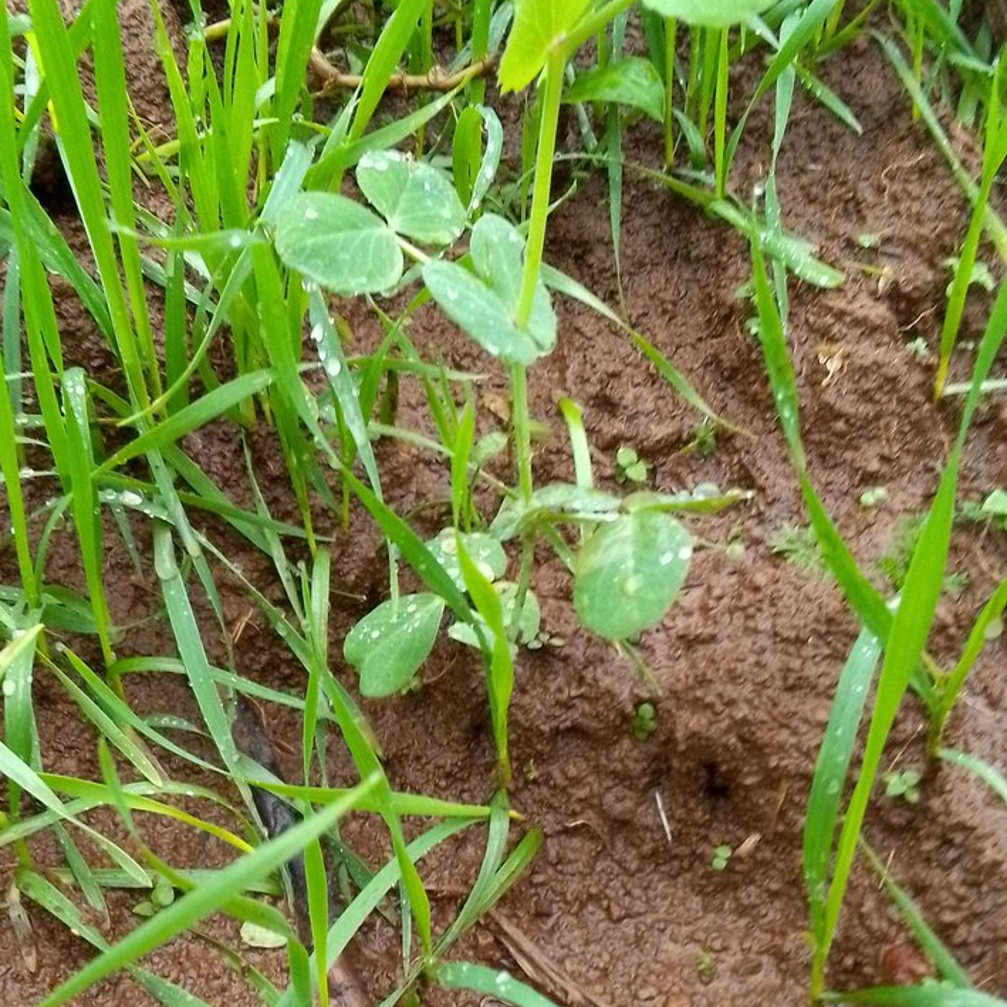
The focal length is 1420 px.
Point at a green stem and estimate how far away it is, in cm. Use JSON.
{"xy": [533, 256], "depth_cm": 23.1}
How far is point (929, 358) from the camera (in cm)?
30.8
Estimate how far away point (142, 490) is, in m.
0.283
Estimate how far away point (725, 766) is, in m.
0.279
